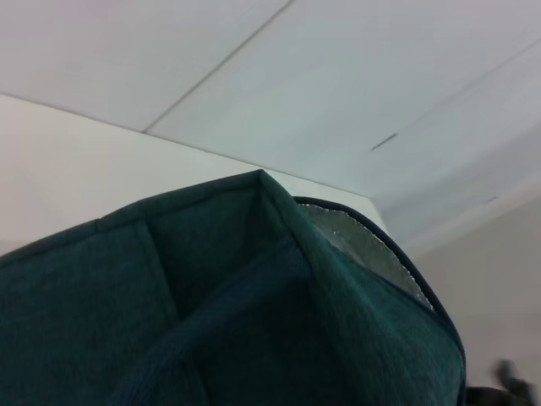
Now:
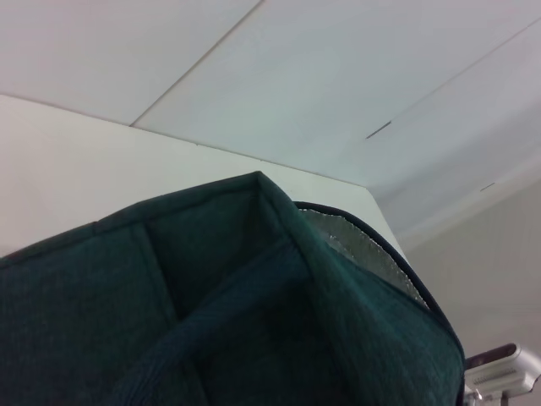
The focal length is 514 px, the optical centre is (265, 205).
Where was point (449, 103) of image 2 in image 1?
[453, 118]
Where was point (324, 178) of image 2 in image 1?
[328, 188]
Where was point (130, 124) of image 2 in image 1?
[142, 131]
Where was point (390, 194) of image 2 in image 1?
[393, 205]
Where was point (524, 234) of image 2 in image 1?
[525, 249]
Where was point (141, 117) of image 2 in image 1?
[153, 124]
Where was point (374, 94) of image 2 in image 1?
[380, 107]
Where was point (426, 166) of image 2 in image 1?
[429, 178]
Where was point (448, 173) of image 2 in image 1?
[451, 186]
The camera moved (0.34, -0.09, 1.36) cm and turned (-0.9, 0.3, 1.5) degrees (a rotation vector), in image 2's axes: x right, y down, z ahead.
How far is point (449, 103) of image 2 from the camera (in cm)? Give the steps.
In image 1: (453, 118)
Lens distortion: small
Without the rotation = (453, 118) rotated by (0.9, -0.3, -1.5) degrees = (448, 105)
Disparity in y = 105 - 103 = 2 px, too small to triangulate
Estimated depth ≈ 77.8 cm
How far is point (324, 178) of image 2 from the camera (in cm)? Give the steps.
In image 1: (328, 188)
Lens distortion: small
Without the rotation = (328, 188) rotated by (0.9, -0.3, -1.5) degrees = (325, 178)
Disparity in x = 325 - 324 = 1 px, too small to triangulate
Estimated depth ≈ 85.1 cm
